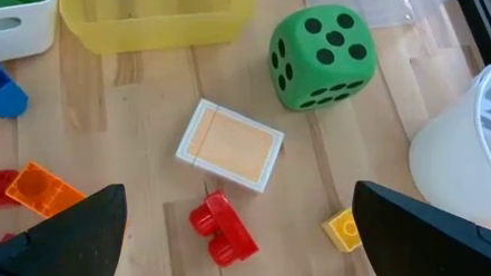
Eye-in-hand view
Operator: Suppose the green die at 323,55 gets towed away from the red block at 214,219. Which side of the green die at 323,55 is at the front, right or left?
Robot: right
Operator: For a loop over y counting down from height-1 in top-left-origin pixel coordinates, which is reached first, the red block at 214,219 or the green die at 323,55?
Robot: the red block
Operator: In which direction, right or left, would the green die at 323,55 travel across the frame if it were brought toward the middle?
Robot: left
